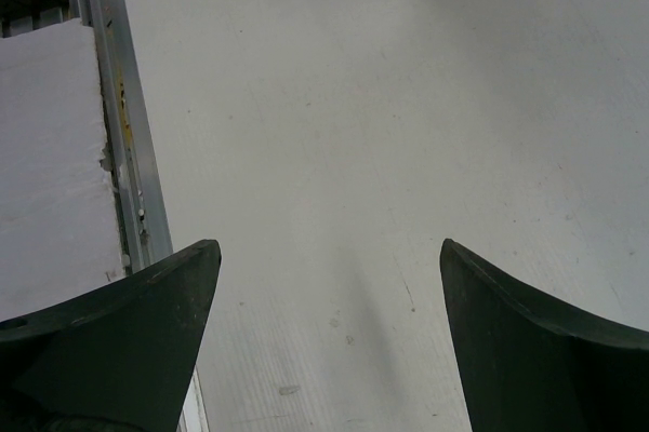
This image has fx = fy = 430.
Euclidean distance to the metal rail at (114, 123) from fingertips (inches): 12.1
